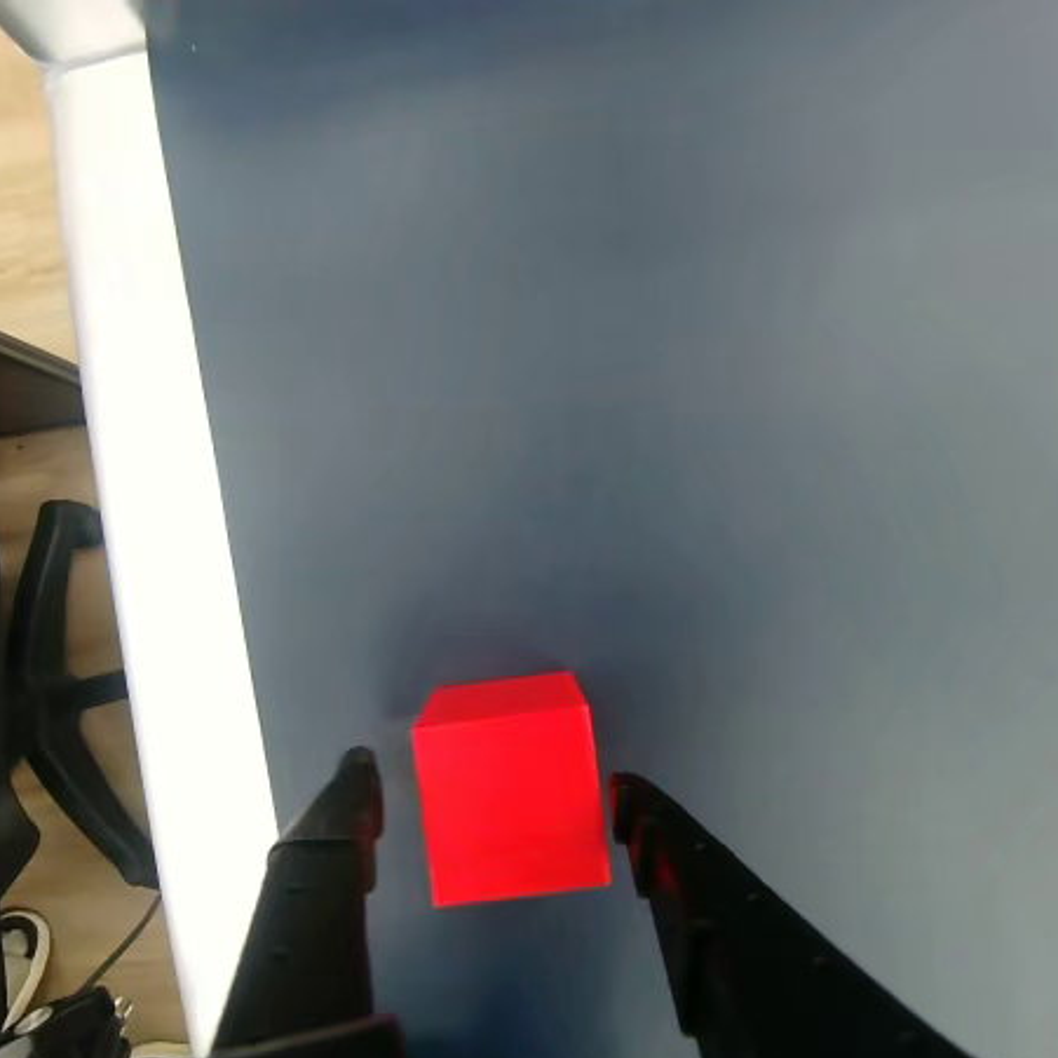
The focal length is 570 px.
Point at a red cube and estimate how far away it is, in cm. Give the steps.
Location: (505, 749)
Endpoints: (422, 800), (597, 777)
Apparent size = √((597 − 422)² + (800 − 777)²) = 177 px
Actual size ≈ 3.5 cm
Depth = focal length × actual size / apparent size = 570 × 3.5 / 177 = 11.3 cm
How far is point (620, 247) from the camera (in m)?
0.15
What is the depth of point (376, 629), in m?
0.16
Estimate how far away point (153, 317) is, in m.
0.15
